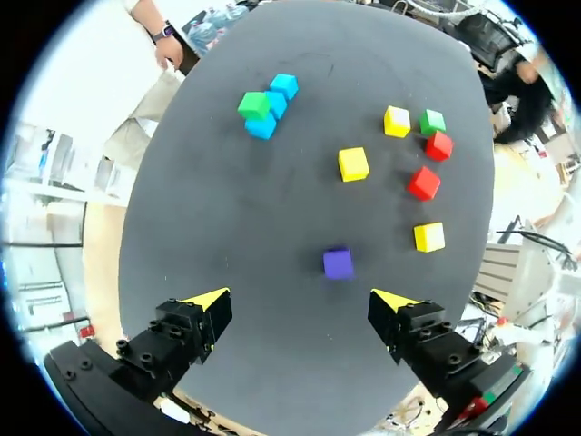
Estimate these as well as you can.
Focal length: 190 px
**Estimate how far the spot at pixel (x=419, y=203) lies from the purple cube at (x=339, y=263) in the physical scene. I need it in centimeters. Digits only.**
13.9

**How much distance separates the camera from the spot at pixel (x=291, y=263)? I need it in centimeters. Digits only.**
24.0

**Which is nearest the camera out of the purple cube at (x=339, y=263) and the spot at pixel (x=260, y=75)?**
purple cube at (x=339, y=263)

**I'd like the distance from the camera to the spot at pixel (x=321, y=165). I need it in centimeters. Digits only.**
24.3

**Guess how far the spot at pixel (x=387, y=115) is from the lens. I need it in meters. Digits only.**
0.215

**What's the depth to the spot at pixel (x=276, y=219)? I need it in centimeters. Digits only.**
24.7

